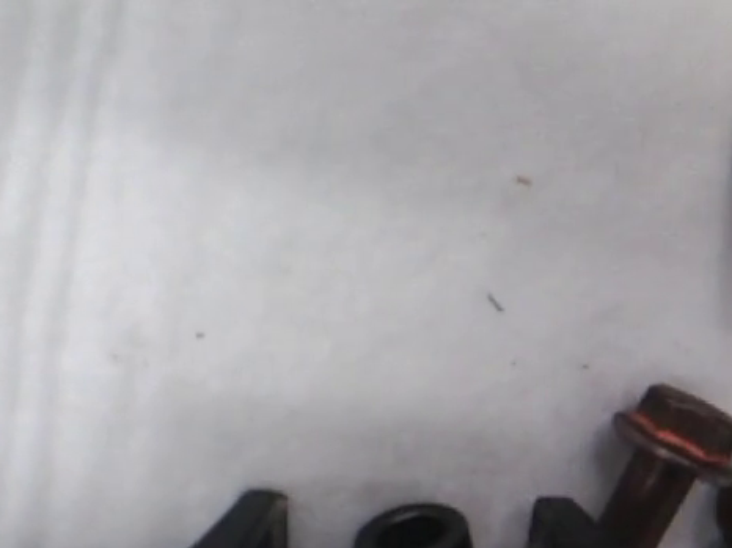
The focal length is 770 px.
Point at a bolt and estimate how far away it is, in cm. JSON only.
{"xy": [685, 440], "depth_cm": 11.6}
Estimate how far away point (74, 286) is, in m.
0.11
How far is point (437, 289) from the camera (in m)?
0.12
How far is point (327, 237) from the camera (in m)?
0.11
